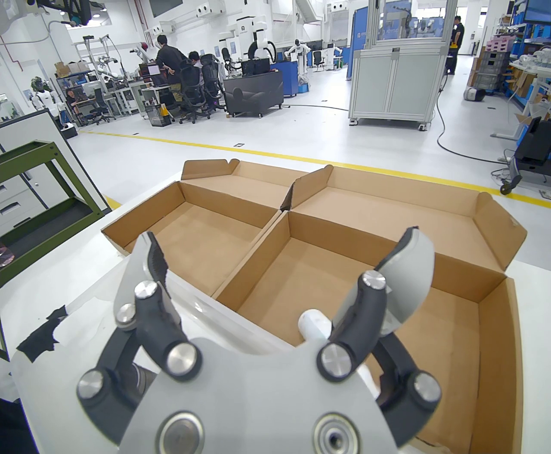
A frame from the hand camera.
The z-distance from the camera to the point at 171,56 is 320.8 centimeters.
Looking through the camera, the point at 208,272 is about 38.0 centimeters away.
The point at 325,200 is at a depth of 43.4 centimeters.
